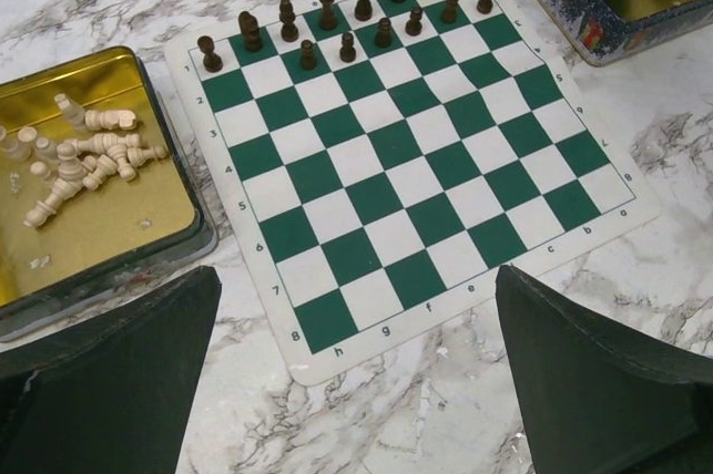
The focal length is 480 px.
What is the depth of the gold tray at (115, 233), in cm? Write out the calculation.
True span ≈ 18.1 cm
Edges: (8, 81), (84, 308)
Span in pixels = √((84 − 8)² + (308 − 81)²) = 239 px
Depth = focal length × true span / span in pixels = 480 × 18.1 / 239 = 36.4 cm
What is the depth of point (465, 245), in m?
0.382
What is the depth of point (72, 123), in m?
0.381
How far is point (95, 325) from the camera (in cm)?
9.6
